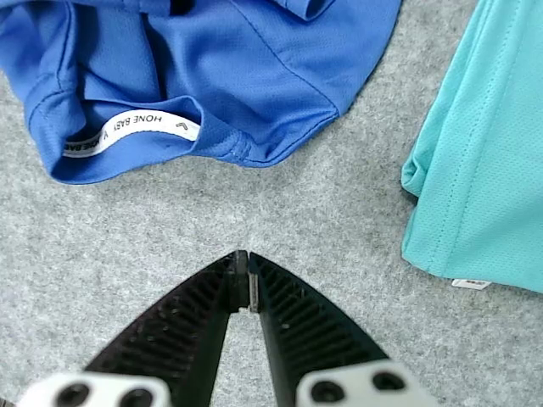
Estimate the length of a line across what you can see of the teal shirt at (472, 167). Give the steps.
True size ≈ 10.6 cm
Edges: (472, 17), (472, 278)
Apparent size = 278 − 17 = 261 px
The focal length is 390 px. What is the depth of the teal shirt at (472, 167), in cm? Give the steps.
Depth = focal length × true size / apparent size = 390 × 10.6 / 261 = 15.8 cm
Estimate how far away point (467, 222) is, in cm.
15.4
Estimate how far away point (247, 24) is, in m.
0.160
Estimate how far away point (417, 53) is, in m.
0.164
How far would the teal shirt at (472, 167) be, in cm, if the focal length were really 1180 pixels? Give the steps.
Depth = focal length × true size / apparent size = 1180 × 10.6 / 261 = 47.9 cm
